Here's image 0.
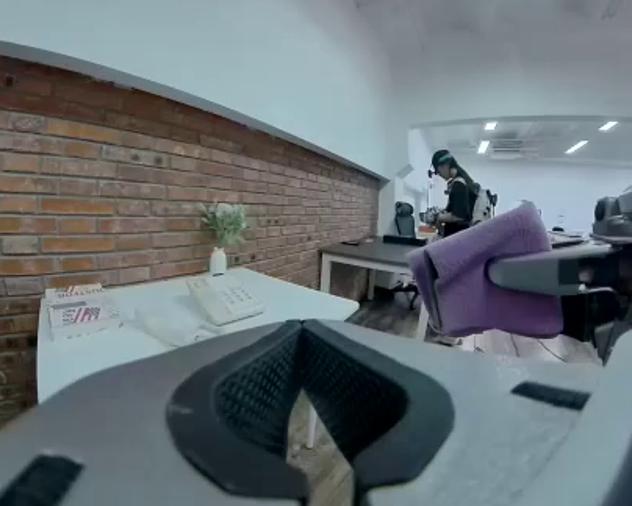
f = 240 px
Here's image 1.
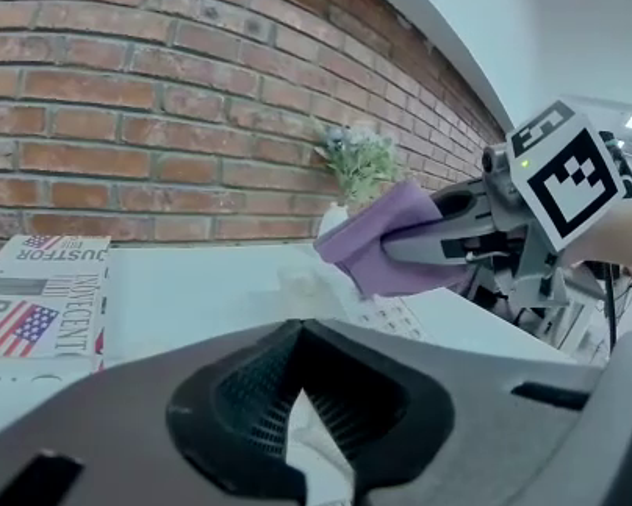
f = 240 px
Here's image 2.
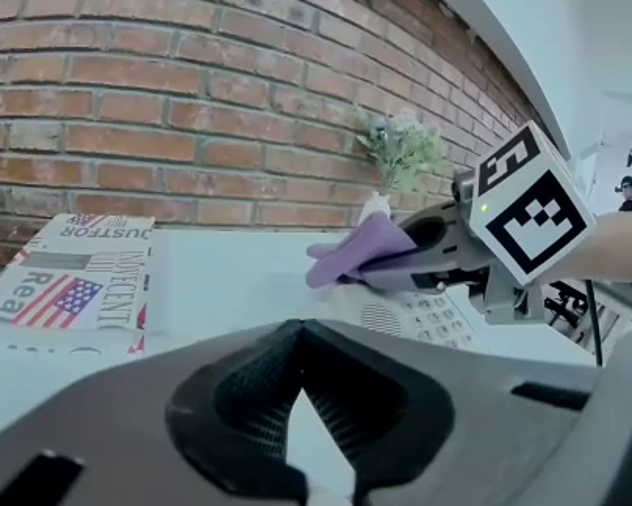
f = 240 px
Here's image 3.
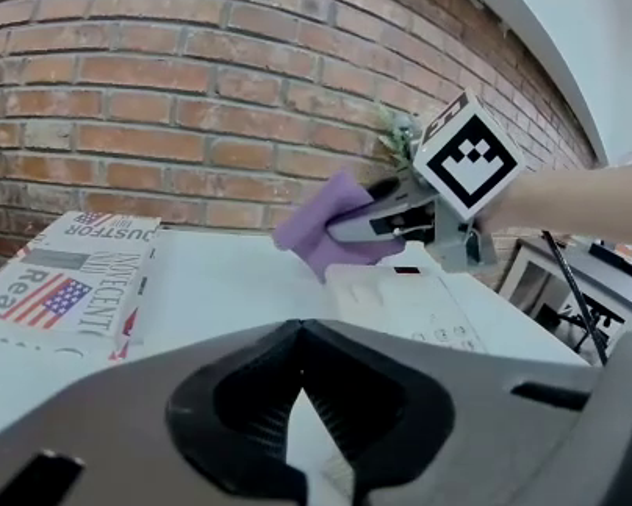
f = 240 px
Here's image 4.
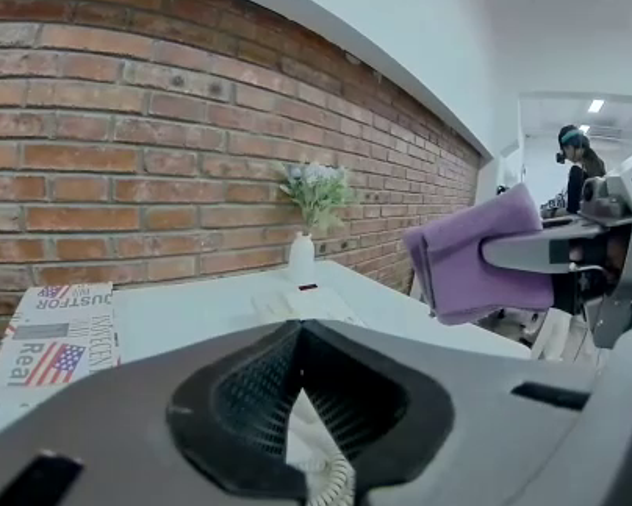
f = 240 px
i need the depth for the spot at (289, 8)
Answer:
37.0 centimetres
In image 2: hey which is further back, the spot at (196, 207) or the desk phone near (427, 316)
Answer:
the spot at (196, 207)
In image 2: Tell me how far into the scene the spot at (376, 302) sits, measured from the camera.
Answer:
26.2 centimetres
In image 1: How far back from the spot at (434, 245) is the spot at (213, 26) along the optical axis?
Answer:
8.7 centimetres
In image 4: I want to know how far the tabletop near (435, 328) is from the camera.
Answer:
47.2 centimetres
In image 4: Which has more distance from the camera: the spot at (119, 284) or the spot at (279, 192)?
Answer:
the spot at (279, 192)
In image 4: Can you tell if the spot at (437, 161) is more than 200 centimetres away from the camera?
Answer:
no
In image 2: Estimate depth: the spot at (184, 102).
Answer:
30.7 centimetres
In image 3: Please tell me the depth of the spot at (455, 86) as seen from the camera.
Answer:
46.0 centimetres
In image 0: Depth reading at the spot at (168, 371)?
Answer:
6.9 centimetres
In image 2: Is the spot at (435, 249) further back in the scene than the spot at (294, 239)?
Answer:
no
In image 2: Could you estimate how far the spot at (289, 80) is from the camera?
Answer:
36.8 centimetres
